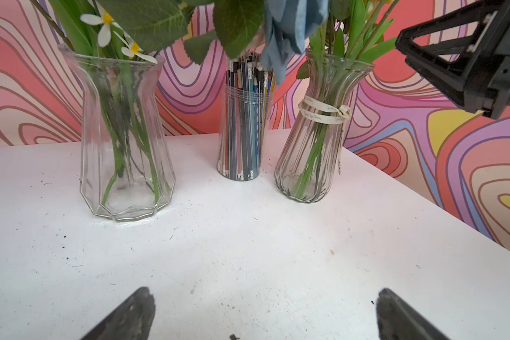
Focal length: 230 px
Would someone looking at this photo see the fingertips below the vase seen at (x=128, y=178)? Yes.
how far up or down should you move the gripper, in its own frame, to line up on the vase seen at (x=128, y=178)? For the arm to point straight at the vase seen at (x=128, y=178), its up/down shift in the gripper's own frame is 4.0 cm down.
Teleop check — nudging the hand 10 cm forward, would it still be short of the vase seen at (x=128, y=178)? yes
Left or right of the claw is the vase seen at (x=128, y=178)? Left, judging by the image.
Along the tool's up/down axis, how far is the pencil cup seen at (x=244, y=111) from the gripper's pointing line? Should be 1.0 cm up.
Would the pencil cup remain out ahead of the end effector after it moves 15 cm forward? yes
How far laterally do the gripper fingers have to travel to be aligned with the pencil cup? Roughly 2.4 cm to the left for the pencil cup.
